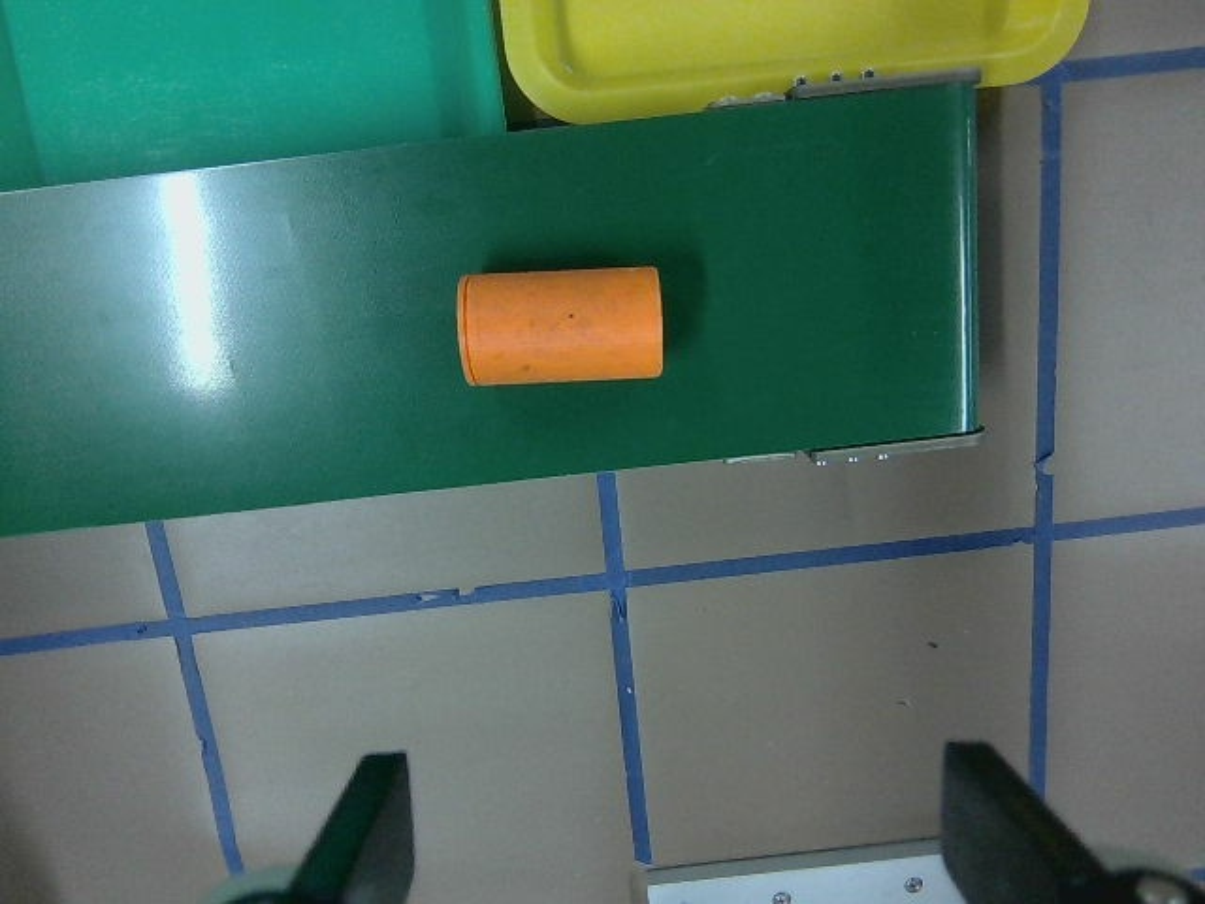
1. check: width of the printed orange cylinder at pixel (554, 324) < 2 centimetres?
No
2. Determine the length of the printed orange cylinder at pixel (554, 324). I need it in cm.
8.0 centimetres
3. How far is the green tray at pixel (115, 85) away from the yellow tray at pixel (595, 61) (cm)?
23.1 centimetres
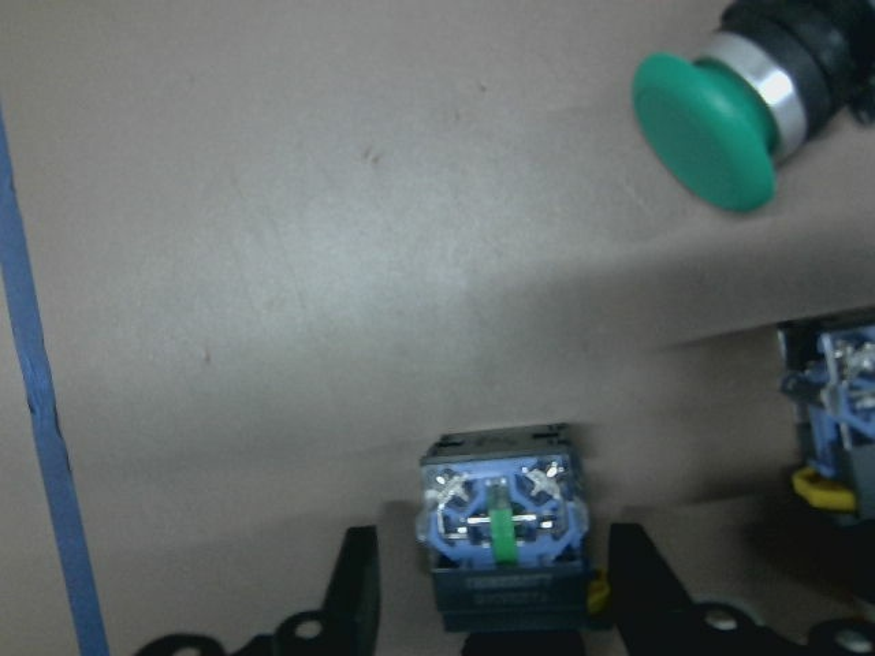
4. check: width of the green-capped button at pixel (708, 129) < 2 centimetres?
No
